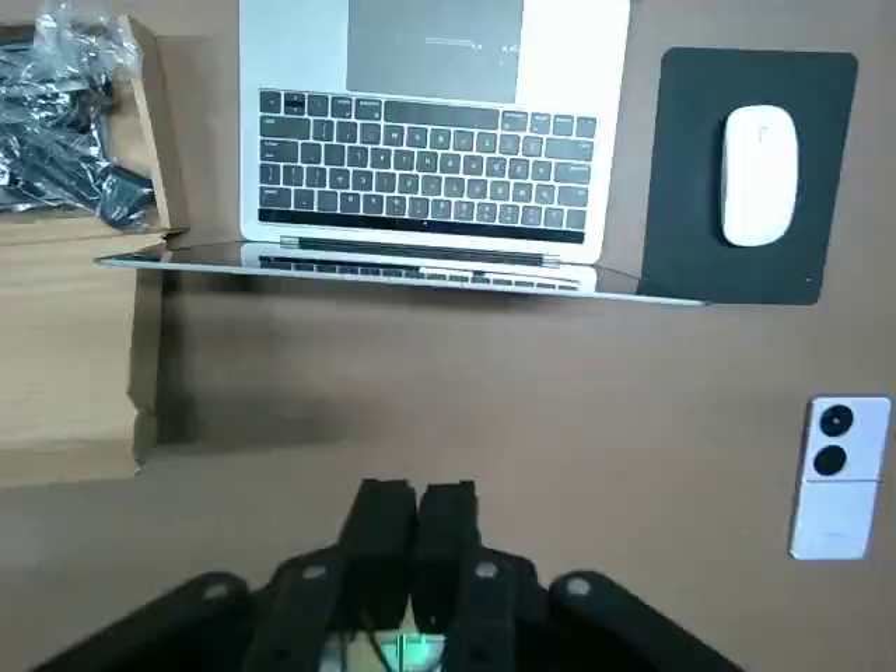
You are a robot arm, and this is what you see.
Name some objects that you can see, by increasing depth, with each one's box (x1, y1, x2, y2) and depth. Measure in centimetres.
- open cardboard box: [0, 17, 188, 486], 39.4 cm
- white computer mouse: [721, 105, 799, 246], 43.1 cm
- silver laptop: [239, 0, 630, 291], 43.9 cm
- black mouse pad: [643, 48, 858, 304], 47.0 cm

